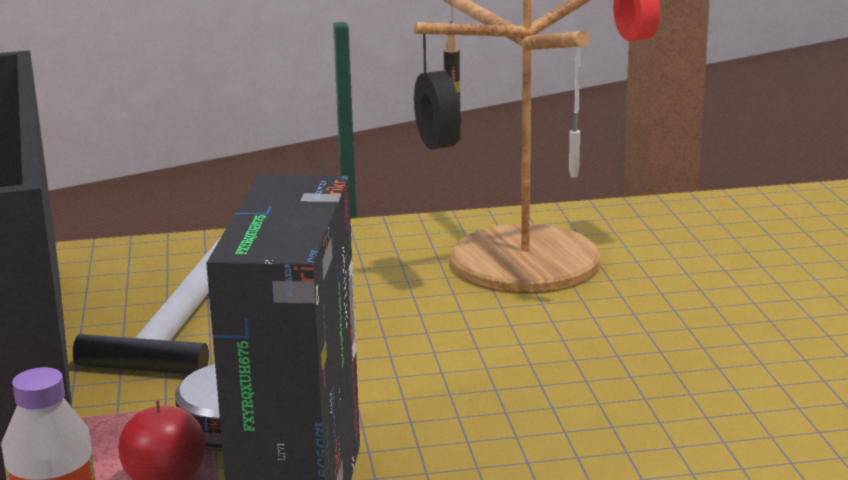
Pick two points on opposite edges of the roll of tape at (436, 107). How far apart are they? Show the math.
Physical size ≈ 6.7 cm
Edge pixels: (431, 72), (442, 147)
Apparent size = sqrt((442 - 431)^2 + (147 - 72)^2) = 76 px
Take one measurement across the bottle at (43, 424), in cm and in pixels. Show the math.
Physical size ≈ 4.6 cm
Edge pixels: (9, 424), (85, 424)
Apparent size = 85 - 9 = 76 px
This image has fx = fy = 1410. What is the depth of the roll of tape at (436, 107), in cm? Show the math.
Depth = focal length * physical size / apparent size = 1410 * 6.7 / 76 = 124.3 cm
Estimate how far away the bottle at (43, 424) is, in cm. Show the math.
Depth = focal length * physical size / apparent size = 1410 * 4.6 / 76 = 85.3 cm
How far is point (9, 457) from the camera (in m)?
0.869
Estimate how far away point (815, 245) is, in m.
1.391
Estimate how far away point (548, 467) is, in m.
1.022
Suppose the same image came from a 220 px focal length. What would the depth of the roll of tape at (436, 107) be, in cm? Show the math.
Depth = focal length * physical size / apparent size = 220 * 6.7 / 76 = 19.4 cm
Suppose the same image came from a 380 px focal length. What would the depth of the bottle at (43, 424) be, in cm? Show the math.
Depth = focal length * physical size / apparent size = 380 * 4.6 / 76 = 23.0 cm
